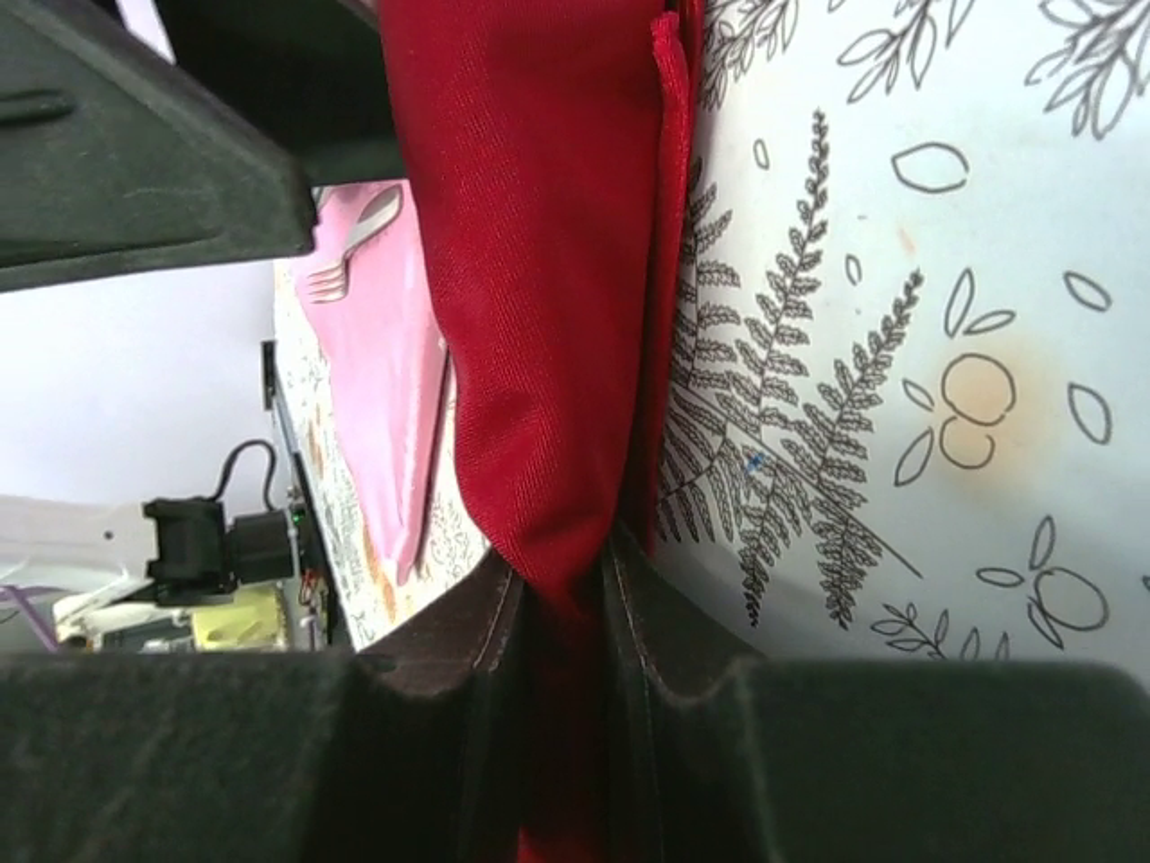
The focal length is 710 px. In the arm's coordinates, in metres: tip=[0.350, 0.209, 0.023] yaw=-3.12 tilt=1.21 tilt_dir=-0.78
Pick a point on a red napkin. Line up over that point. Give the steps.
Red napkin: pixel (541, 108)
Going straight down, the gripper lands at: (609, 524)
Error right in the image ≈ 0.027 m (measured in the arm's xy plane; from this camera angle, the point appears left of the landing spot)
Error up in the image ≈ 0.074 m
Image right, in the arm's axes = (cos(yaw), sin(yaw)) = (cos(-3.12), sin(-3.12)) = (-1.000, -0.022)
Image up, in the arm's axes = (-sin(yaw), cos(yaw)) = (0.022, -1.000)
Move = error right × image right + error up × image up = 0.027 × (-1.000, -0.022) + 0.074 × (0.022, -1.000) = (-0.025, -0.075) m
New position = tip + move = (0.350, 0.209) + (-0.025, -0.075) = (0.325, 0.134) m
Distance to move = √((-0.025)² + (-0.075)²) = 0.079 m
Already lined up (within 0.02 m)? 0.079 ≥ 0.02, so no
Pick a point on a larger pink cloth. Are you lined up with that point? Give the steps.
Larger pink cloth: pixel (381, 342)
Going straight down, the gripper lands at: (609, 524)
Error right in the image ≈ -0.187 m
Error up in the image ≈ 0.040 m
Image right, in the arm's axes = (cos(yaw), sin(yaw)) = (cos(-3.12), sin(-3.12)) = (-1.000, -0.022)
Image up, in the arm's axes = (-sin(yaw), cos(yaw)) = (0.022, -1.000)
Move = error right × image right + error up × image up = -0.187 × (-1.000, -0.022) + 0.040 × (0.022, -1.000) = (0.188, -0.036) m
New position = tip + move = (0.350, 0.209) + (0.188, -0.036) = (0.538, 0.173) m
Distance to move = √(0.188² + (-0.036)²) = 0.191 m
Lined up (within 0.02 m)? 0.191 ≥ 0.02, so no
